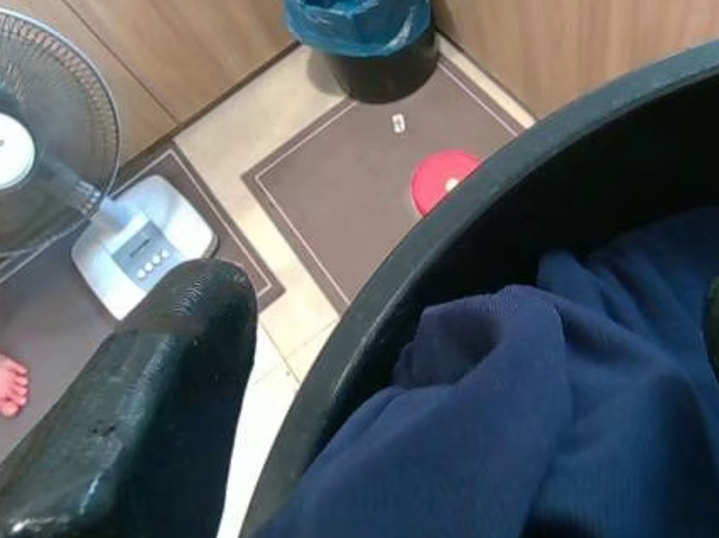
Q: am i right that the spot at (247,123) is further from camera than the spot at (216,269)
Answer yes or no.
A: yes
Q: Of the spot at (464,161) and the spot at (127,407), which sits deeper in the scene?
A: spot at (464,161)
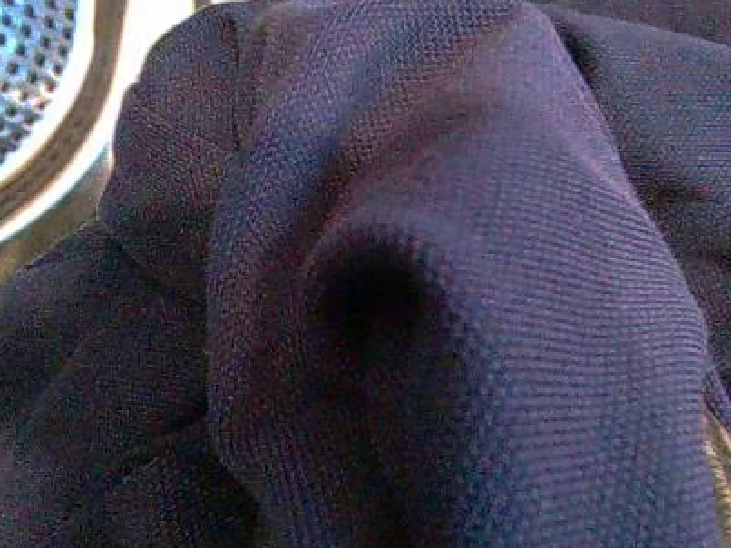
Q: am i right that the spot at (224,539) is further from camera than the spot at (22,485)
Answer yes or no.
A: no
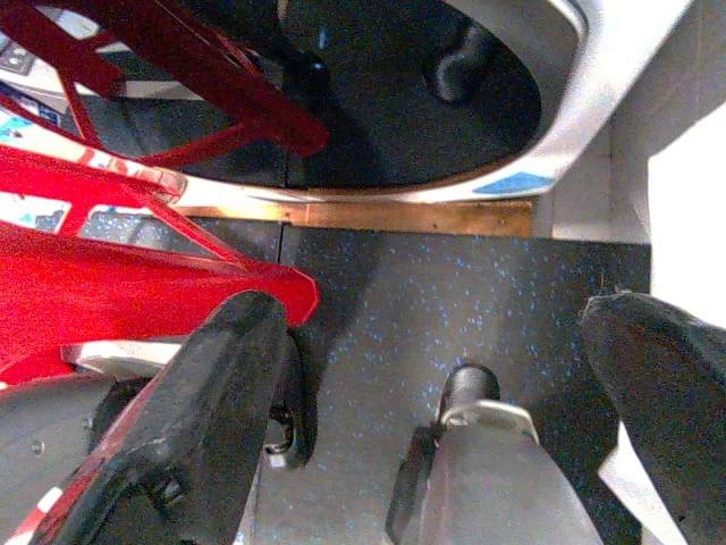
Q: am i right that the spot at (237,511) is further from camera than the spot at (577,241)
Answer yes or no.
A: no
